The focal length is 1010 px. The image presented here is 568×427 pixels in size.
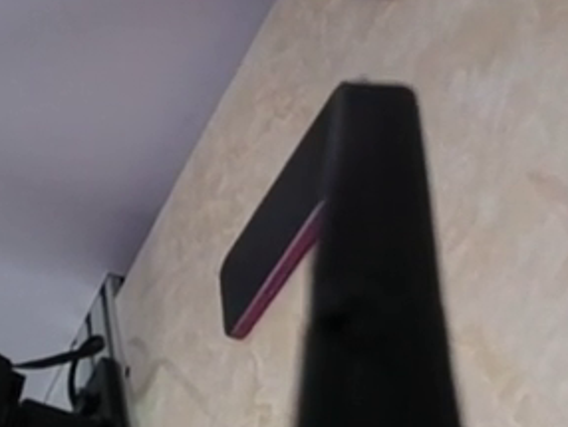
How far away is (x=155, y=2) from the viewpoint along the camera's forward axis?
2.565 ft

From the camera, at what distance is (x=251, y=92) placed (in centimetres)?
72.1

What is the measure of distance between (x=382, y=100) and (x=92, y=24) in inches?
26.68

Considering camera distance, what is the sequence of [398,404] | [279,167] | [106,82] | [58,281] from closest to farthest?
1. [398,404]
2. [279,167]
3. [106,82]
4. [58,281]

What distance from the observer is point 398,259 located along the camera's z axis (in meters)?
0.09

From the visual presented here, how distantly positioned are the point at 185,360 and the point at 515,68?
301 millimetres

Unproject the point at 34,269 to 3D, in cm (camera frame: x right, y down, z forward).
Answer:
(-21.3, 4.6, 85.8)

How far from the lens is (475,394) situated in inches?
14.00

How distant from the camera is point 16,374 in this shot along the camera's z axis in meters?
0.64

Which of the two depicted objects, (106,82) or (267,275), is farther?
(106,82)

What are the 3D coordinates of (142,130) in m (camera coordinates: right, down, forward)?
(-0.115, -0.068, 0.825)

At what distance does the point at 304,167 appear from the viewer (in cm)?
55.4

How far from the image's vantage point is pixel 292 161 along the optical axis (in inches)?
22.64

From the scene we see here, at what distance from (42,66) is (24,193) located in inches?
4.29

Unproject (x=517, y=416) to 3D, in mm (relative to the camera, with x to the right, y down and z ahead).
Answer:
(78, 68, 330)

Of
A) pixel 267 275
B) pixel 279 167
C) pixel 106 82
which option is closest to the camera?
pixel 267 275

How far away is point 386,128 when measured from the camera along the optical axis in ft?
0.41

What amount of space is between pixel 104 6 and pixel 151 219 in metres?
0.18

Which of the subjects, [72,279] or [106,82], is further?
[72,279]

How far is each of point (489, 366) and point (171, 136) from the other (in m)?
0.52

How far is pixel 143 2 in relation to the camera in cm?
78.0

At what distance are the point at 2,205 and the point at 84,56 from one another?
0.468 feet
